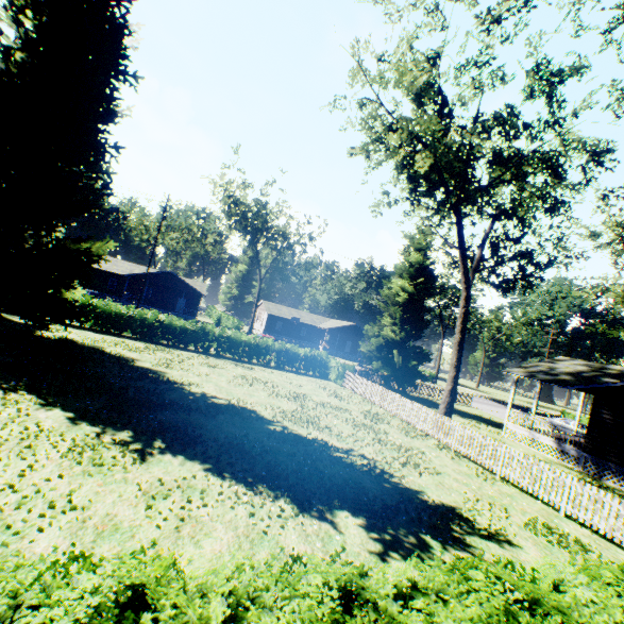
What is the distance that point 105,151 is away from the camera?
57.3 ft

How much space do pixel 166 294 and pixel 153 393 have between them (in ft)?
142

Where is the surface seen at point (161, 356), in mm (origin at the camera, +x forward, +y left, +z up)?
(20520, 9196, -2707)

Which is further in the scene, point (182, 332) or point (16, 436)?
point (182, 332)

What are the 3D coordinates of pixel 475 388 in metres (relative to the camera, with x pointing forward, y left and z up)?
(77.52, -36.75, -17.22)

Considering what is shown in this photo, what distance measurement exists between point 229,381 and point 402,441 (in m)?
9.50

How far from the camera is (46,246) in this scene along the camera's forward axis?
47.9 feet

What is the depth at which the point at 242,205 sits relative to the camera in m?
45.2

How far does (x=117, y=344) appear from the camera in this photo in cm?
2025

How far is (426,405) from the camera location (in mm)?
29767

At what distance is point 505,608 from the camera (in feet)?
12.3

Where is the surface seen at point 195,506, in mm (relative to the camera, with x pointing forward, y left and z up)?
(6798, 2347, -3885)

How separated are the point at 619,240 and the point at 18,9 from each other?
46.4 metres

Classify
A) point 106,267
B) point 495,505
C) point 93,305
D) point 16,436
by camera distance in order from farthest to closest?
point 106,267 > point 93,305 > point 495,505 > point 16,436

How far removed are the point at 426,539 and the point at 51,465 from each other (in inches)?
326

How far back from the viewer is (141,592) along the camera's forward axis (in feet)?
9.02

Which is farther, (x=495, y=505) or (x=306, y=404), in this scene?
(x=306, y=404)

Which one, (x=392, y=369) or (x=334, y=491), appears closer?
(x=334, y=491)

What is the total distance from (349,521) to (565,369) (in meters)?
23.3

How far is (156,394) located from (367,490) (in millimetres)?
8497

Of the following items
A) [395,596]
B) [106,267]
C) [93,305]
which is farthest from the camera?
[106,267]

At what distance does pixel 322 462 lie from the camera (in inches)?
425

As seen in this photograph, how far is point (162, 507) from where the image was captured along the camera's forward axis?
21.3ft
